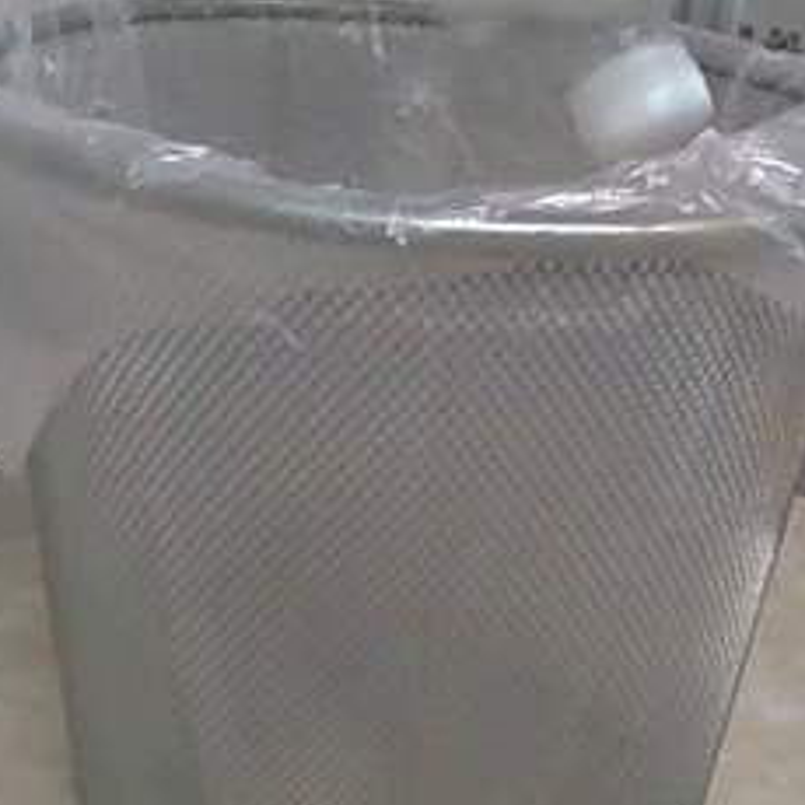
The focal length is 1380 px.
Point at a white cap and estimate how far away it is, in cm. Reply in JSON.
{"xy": [642, 92], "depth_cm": 32.5}
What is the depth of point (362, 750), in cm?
35.1
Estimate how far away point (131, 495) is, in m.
0.331
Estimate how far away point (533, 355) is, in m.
0.295
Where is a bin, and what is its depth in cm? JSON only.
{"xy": [400, 642], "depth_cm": 33.3}
